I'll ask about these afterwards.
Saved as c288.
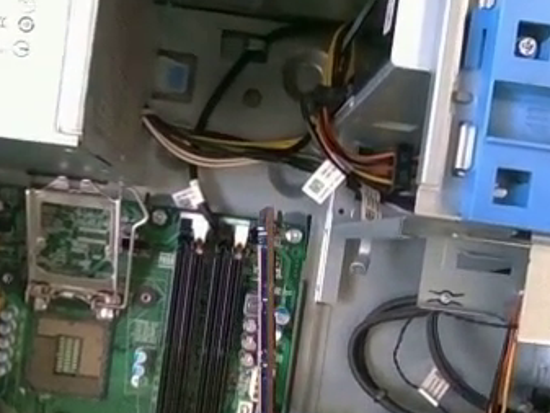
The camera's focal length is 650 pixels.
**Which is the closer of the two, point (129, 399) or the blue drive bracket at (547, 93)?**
blue drive bracket at (547, 93)

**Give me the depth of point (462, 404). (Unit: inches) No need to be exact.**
14

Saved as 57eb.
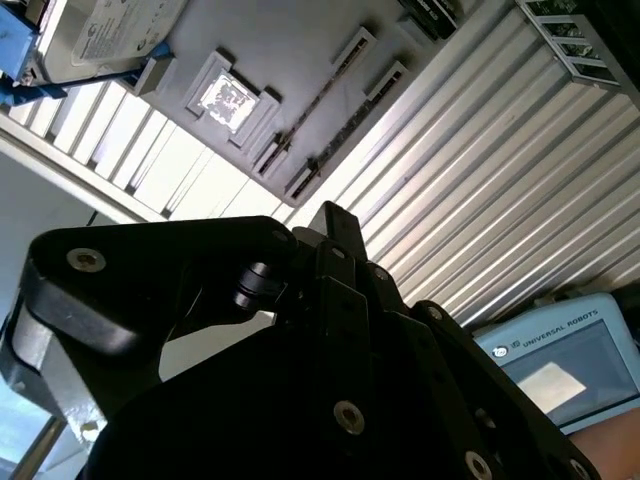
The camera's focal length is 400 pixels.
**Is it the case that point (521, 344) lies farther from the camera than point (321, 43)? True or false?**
True.

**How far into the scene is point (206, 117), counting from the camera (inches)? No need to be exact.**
13

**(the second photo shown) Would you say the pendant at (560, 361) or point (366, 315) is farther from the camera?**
pendant at (560, 361)

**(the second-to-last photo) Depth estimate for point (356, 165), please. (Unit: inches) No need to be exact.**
13

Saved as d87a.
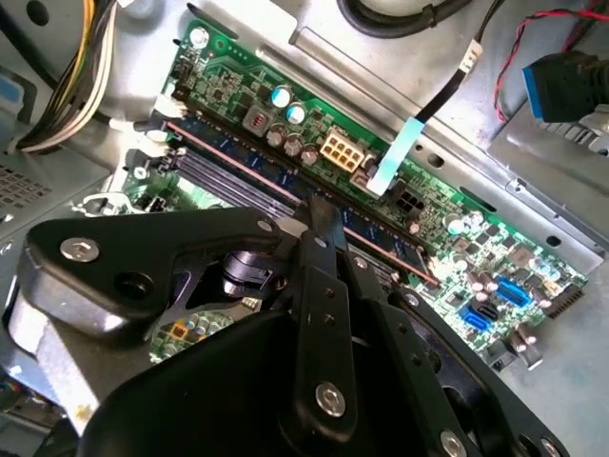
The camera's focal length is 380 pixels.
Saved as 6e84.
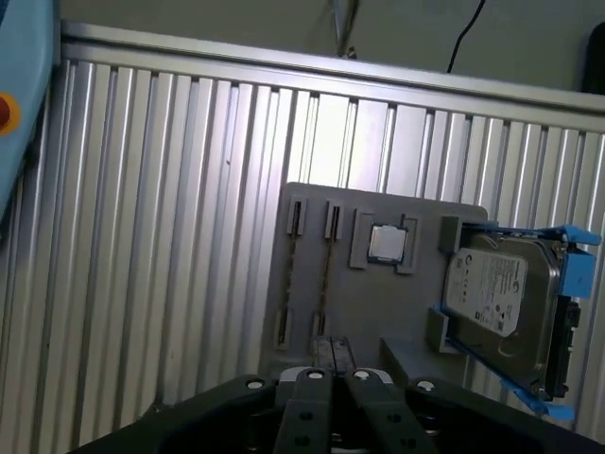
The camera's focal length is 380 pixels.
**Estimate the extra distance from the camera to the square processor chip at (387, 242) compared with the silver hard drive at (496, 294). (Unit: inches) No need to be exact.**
3

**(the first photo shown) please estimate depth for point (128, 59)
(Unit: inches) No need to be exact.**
11

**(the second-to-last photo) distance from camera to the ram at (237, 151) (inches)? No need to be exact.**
6

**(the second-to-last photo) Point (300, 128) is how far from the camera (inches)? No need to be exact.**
7

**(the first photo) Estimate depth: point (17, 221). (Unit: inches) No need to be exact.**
13

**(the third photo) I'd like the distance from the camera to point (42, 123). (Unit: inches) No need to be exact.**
7

